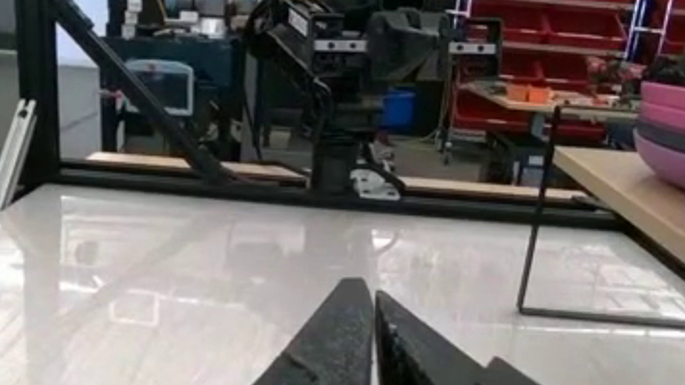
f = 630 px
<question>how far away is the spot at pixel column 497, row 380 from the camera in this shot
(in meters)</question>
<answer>about 0.070 meters</answer>
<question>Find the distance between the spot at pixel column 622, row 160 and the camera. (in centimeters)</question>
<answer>about 46.9 centimeters</answer>
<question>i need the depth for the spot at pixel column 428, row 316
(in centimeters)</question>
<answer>about 51.3 centimeters</answer>
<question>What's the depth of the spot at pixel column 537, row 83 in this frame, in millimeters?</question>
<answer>about 3817 millimeters</answer>
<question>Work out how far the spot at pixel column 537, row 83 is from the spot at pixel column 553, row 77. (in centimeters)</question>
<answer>about 10.8 centimeters</answer>
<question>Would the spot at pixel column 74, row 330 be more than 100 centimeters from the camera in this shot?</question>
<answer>no</answer>
